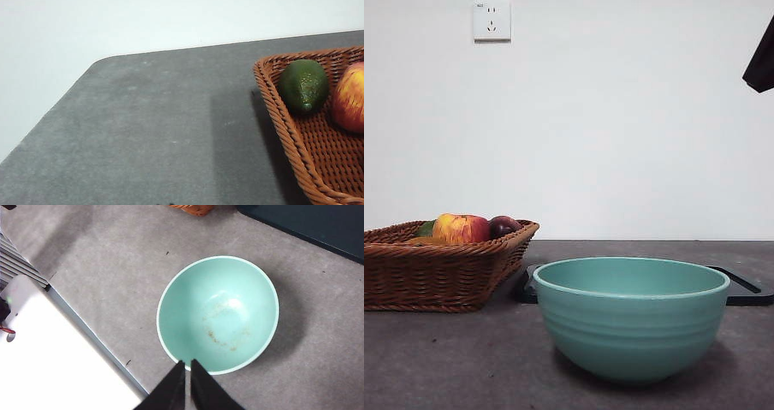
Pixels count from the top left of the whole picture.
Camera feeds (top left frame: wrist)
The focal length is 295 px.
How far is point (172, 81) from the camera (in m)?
0.547
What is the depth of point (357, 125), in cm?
30.0
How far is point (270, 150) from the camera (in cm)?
33.4
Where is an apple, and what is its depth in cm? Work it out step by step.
Position in the image: (353, 96)
Edges: (350, 65), (350, 130)
Apparent size = 130 − 65 = 65 px
True size ≈ 6.6 cm
Depth = focal length × true size ÷ apparent size = 295 × 6.6 ÷ 65 = 30.0 cm
